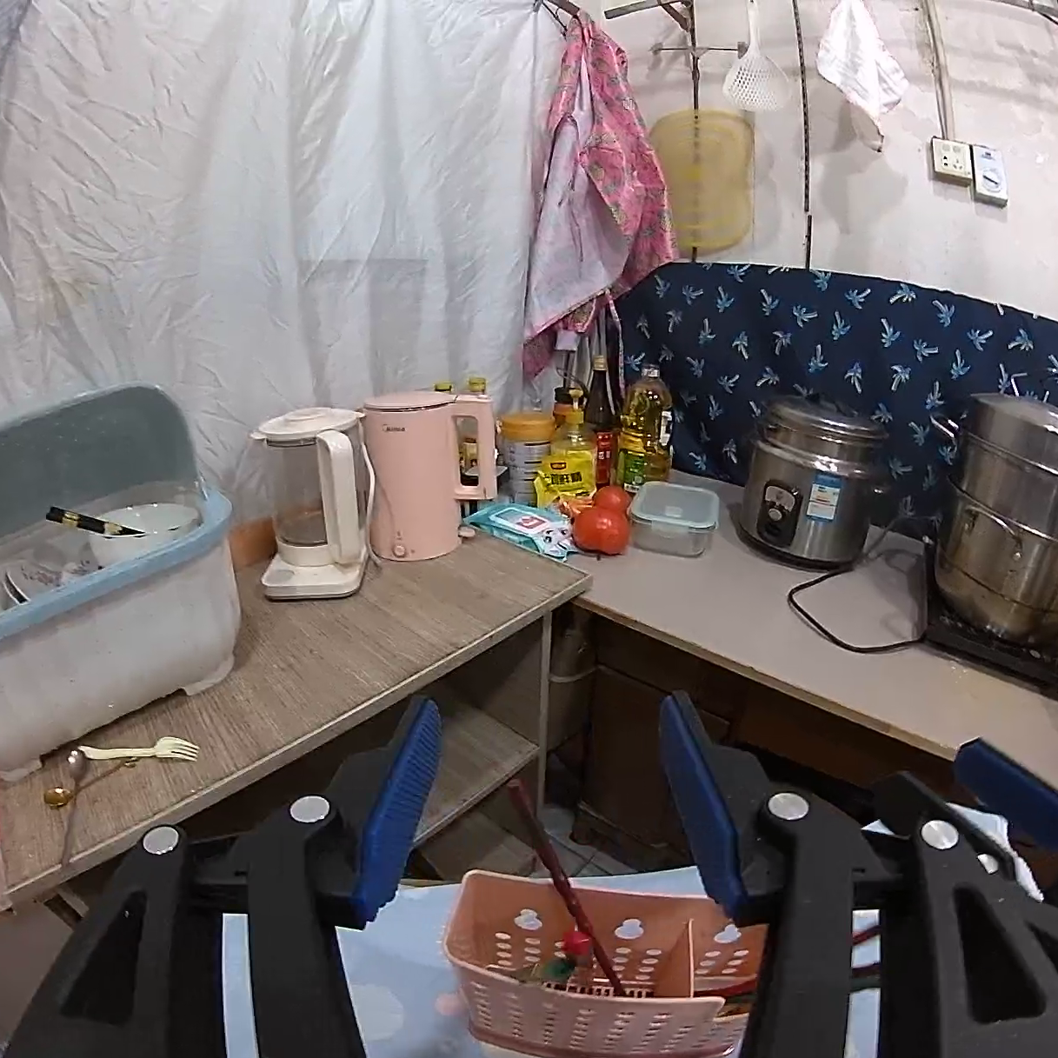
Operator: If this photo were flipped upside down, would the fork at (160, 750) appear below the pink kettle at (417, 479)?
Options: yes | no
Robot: no
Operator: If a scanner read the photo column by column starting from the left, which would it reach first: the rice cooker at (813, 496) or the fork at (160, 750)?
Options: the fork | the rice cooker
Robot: the fork
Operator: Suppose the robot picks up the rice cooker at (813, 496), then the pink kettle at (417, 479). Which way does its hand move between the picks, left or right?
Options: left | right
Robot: left
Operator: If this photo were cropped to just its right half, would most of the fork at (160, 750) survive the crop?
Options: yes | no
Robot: no
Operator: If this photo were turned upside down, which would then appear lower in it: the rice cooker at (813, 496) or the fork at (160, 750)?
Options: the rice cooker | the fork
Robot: the rice cooker
